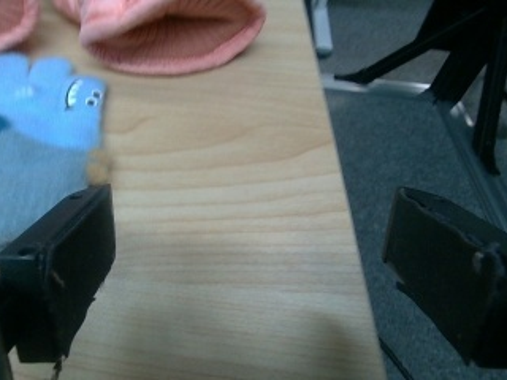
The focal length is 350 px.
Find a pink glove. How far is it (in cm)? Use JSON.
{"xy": [165, 37], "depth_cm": 18.8}
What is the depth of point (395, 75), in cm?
129.0
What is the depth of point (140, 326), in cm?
11.0
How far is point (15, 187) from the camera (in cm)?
12.1
